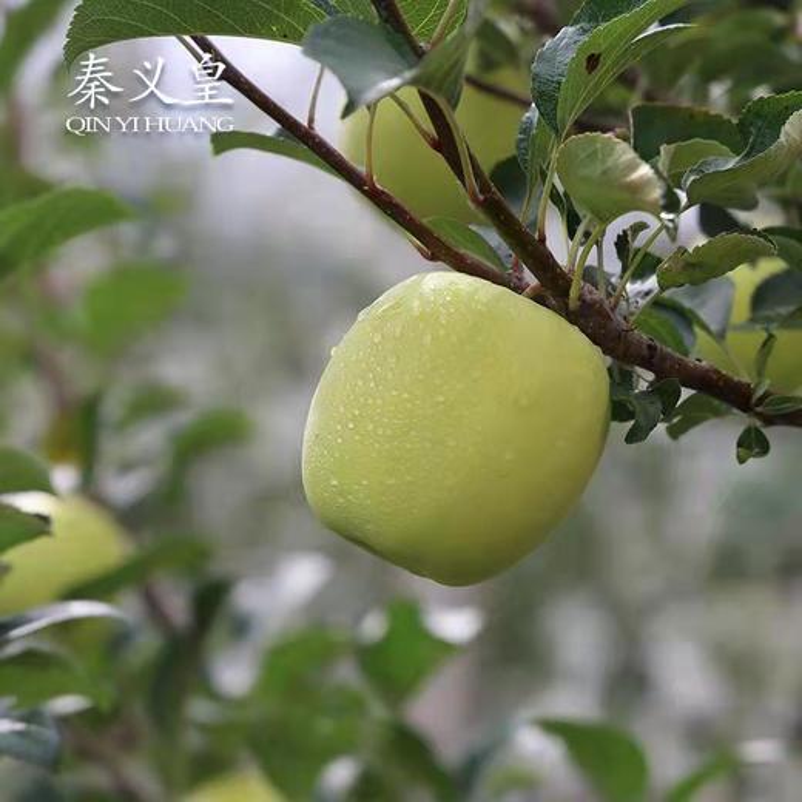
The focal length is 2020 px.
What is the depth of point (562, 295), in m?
0.54
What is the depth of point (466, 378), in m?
0.53
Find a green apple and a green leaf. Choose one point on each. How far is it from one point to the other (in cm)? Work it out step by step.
Green apple: pixel (454, 427), depth ≈ 52.6 cm
Green leaf: pixel (389, 59), depth ≈ 49.0 cm
Gap across the image ≈ 9.1 cm
Depth gap = 52.6 - 49.0 = 3.6 cm
Total distance = √(gap across the image² + depth gap²) = √(9.1² + 3.6²) = 9.8 cm
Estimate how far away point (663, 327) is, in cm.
62.3
